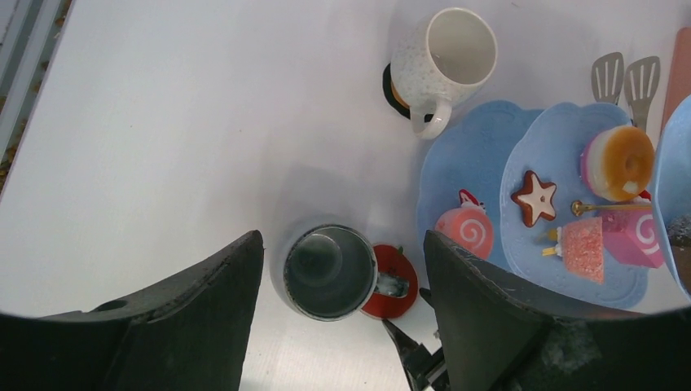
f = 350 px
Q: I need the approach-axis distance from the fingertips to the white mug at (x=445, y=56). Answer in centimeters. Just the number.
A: 28.4
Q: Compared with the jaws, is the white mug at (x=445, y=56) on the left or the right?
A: right
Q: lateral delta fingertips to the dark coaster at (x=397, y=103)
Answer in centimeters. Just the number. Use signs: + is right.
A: 6.0
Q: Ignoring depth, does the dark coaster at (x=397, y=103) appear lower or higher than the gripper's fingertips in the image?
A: higher
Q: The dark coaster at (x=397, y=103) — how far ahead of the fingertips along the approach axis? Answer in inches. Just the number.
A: 10.0
